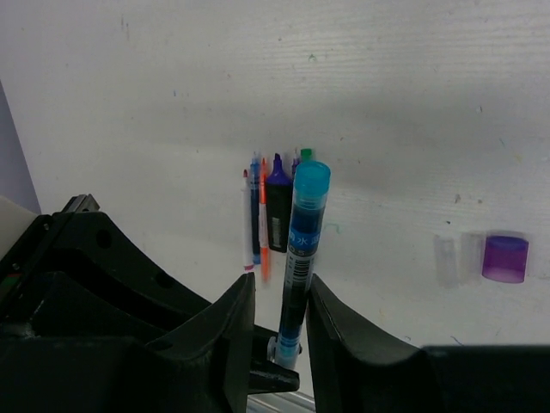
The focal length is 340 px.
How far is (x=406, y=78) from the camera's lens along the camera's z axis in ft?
0.809

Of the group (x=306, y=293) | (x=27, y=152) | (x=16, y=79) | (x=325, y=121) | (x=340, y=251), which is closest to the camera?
(x=306, y=293)

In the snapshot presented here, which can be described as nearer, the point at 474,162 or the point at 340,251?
the point at 474,162

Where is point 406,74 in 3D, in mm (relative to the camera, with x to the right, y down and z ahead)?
(91, -101, 245)

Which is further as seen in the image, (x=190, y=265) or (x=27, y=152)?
(x=27, y=152)

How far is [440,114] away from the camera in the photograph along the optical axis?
24.3cm

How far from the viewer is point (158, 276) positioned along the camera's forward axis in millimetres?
150

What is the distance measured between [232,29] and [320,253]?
22.2cm

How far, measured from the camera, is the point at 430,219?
27.1cm

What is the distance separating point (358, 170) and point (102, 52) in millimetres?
328

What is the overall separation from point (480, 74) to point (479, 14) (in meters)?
0.037

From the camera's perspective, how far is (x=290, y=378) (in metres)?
0.164

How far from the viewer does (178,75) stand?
1.133ft

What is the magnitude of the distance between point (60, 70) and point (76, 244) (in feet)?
1.402

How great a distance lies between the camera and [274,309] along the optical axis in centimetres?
38.9

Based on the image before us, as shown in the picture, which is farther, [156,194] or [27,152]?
[27,152]

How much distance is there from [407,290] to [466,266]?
5.4 centimetres

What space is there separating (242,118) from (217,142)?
0.041 metres

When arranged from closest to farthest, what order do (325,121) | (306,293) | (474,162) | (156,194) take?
1. (306,293)
2. (474,162)
3. (325,121)
4. (156,194)

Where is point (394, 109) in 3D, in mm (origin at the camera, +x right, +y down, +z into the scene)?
(86, -78, 257)

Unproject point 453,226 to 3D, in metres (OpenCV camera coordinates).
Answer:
(0.135, 0.011, 0.264)

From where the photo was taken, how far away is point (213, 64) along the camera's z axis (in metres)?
0.321

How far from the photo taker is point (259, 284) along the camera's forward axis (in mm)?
385
